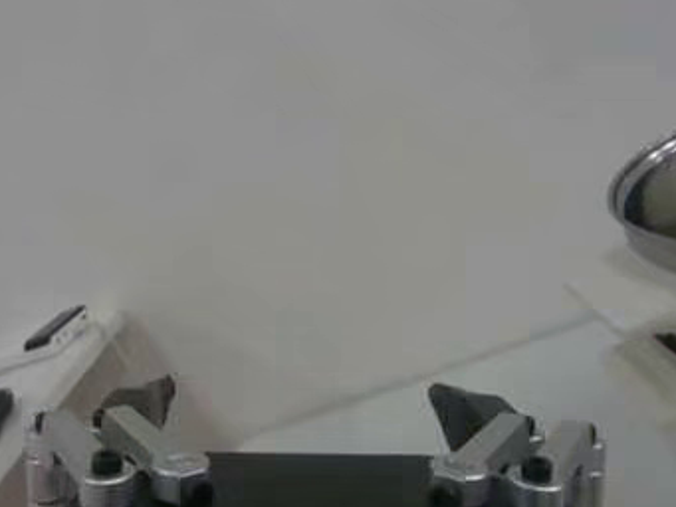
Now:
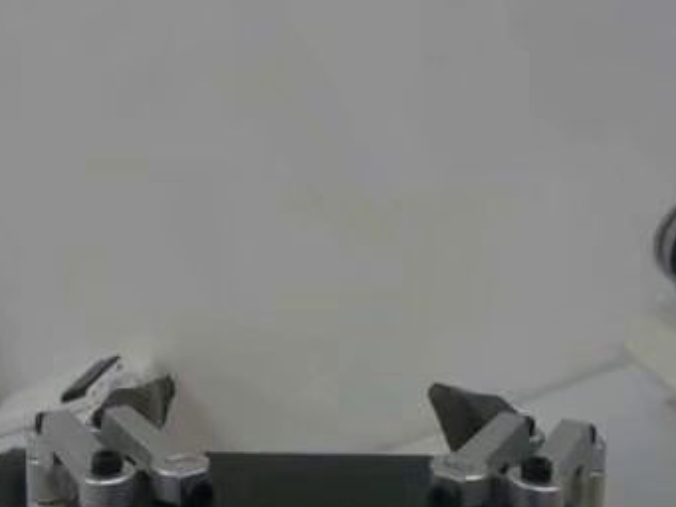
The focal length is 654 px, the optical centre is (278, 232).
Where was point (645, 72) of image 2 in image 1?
[615, 30]
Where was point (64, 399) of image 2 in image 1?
[27, 347]
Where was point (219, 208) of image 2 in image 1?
[187, 159]
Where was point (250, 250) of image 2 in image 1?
[218, 202]
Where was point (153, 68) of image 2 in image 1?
[122, 13]
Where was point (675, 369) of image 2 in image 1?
[621, 309]
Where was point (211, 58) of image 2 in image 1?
[181, 4]
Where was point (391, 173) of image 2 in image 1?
[360, 126]
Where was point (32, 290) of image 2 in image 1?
out of view
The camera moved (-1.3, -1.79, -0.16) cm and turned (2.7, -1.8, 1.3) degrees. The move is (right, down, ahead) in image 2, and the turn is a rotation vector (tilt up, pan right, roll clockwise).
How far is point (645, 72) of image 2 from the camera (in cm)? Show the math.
Same point in image 1: (615, 30)
Lens distortion: small
With the camera's turn undone = (615, 30) rotated by (-2.7, 1.8, -1.3) degrees = (632, 52)
Parallax in y = 52 - 72 = -20 px
Pixels from centre = 52 - 232 = -180 px
Depth = (focal length × move down - pixels from centre × move ahead) / parallax = (654 × (-1.79) - (-180) × (-0.16)) / (-20) = (-1170.66 - 28.8) / (-20) = -1199.46 / (-20) = 60.0 cm
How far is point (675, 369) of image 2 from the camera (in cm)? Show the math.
Same point in image 1: (621, 309)
Lens distortion: small
With the camera's turn undone = (621, 309) rotated by (-2.7, 1.8, -1.3) degrees = (652, 334)
Parallax in y = 334 - 369 = -35 px
Pixels from centre = 334 - 232 = 102 px
Depth = (focal length × move down - pixels from centre × move ahead) / parallax = (654 × (-1.79) - 102 × (-0.16)) / (-35) = (-1170.66 - (-16.32)) / (-35) = -1154.34 / (-35) = 33.0 cm
